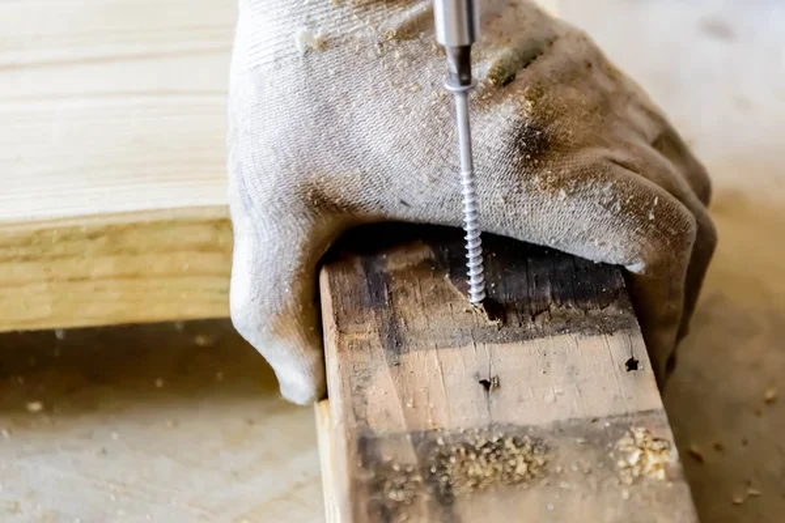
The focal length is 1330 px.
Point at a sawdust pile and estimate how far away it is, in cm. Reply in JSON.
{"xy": [486, 463], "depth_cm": 37.1}
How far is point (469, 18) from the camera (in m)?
0.354
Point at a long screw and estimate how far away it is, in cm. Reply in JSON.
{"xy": [469, 198], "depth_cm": 39.6}
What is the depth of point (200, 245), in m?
0.502
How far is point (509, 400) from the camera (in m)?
0.386
